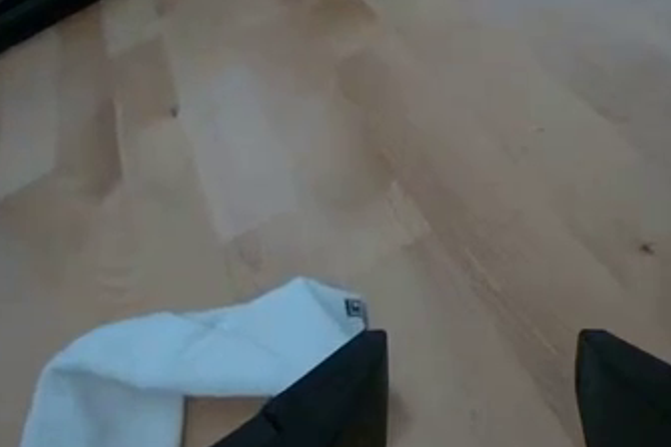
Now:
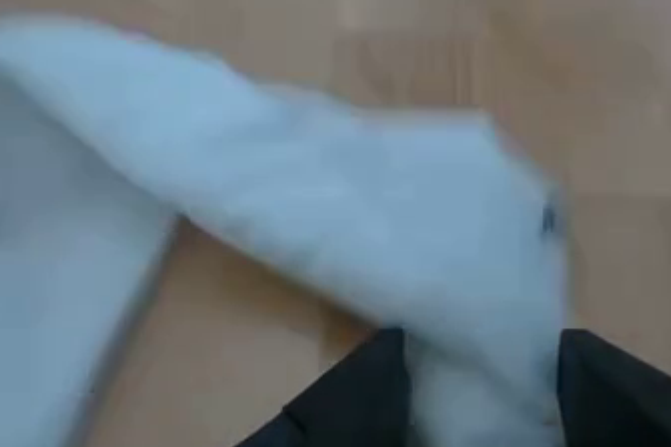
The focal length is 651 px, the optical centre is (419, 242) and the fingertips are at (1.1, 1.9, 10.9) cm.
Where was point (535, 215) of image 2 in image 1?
[342, 308]
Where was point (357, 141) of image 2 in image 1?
[242, 321]
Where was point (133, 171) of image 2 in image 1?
[148, 385]
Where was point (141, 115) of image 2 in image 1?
[140, 358]
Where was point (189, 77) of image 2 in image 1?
[154, 329]
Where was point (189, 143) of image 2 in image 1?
[168, 356]
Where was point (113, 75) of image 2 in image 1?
[120, 342]
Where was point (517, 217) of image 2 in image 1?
[332, 320]
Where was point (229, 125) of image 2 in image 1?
[182, 336]
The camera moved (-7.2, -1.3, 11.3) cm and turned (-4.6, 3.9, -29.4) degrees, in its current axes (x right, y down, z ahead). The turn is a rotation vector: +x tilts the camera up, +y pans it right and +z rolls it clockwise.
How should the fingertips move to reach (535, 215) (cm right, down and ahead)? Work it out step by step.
Match in image 1: (342, 308)
Lens distortion: small
With the camera's turn undone = (342, 308) rotated by (4.6, -3.9, 29.4) degrees = (289, 200)
Shift in x = 289 - 535 = -246 px
Pixels from centre = 289 - 419 = -130 px
Depth = (focal length * move right - pixels from centre * move ahead) / shift = (651 * (-7.2) - (-130) * 11.3) / (-246) = (-4687.2 - (-1469)) / (-246) = -3218.2 / (-246) = 13.1 cm
Right of the camera = (x - centre x) * depth / focal length = (535 - 419) * 13.1 / 651 = 2.3 cm
Down from the camera = (y - centre y) * depth / focal length = (215 - 242) * 13.1 / 651 = -0.5 cm
From the fingertips = (right, down, depth) - fingertips = (2.3, -0.5, 13.1) - (1.1, 1.9, 10.9) = (1.2, -2.4, 2.2) cm
If I closed now, would that point be between the fingertips? no
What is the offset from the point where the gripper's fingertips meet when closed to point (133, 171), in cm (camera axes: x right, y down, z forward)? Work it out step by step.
Match in image 1: (148, 385)
Lens distortion: too large to triangulate
Estimated depth: about 12.7 cm
Right of the camera = (x - centre x) * depth / focal length = (133 - 419) * 12.7 / 651 = -5.6 cm
Down from the camera = (y - centre y) * depth / focal length = (171 - 242) * 12.7 / 651 = -1.4 cm
From the fingertips = (right, down, depth) - fingertips = (-5.6, -1.4, 12.7) - (1.1, 1.9, 10.9) = (-6.7, -3.3, 1.8) cm
If I closed now, would that point be between the fingertips? no
